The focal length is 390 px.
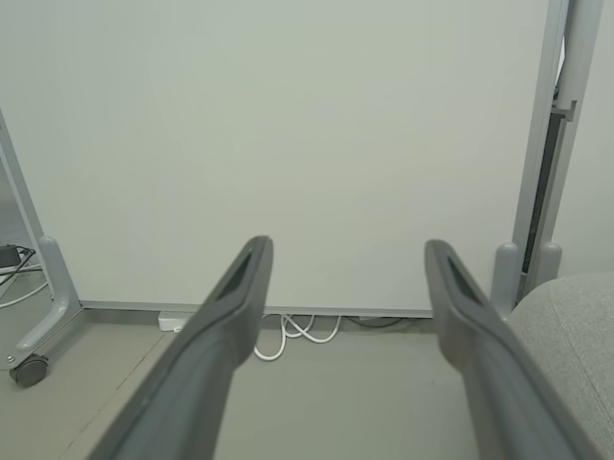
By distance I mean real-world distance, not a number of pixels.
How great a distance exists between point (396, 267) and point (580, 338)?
438mm

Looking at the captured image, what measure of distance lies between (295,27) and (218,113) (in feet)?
0.644

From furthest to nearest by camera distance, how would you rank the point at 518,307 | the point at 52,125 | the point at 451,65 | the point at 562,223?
the point at 52,125 → the point at 562,223 → the point at 451,65 → the point at 518,307

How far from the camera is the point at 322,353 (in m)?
0.820

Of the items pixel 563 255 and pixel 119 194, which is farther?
pixel 119 194

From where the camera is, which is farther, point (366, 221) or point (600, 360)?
point (366, 221)

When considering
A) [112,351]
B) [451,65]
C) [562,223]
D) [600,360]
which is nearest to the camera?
[600,360]

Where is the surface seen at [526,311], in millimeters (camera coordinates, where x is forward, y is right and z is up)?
(419, 253, -95)

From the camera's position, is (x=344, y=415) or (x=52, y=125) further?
(x=52, y=125)

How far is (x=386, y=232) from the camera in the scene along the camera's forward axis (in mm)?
730

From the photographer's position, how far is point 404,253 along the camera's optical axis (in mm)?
743

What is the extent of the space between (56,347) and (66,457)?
1.066ft

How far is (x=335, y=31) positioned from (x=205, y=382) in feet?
2.063

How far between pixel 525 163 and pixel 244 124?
492 mm

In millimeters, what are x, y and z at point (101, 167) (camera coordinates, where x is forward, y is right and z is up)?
(780, -391, 120)

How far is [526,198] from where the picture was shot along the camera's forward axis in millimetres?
652

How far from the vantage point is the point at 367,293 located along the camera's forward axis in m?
0.798

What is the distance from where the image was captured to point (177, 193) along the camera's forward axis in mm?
774

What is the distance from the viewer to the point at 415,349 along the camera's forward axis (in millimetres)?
805

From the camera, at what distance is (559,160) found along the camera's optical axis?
61.3 centimetres

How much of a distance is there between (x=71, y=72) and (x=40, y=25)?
0.085 meters

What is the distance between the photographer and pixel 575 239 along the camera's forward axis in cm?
66.6

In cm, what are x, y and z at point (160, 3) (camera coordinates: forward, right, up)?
(63.1, -23.2, 35.9)
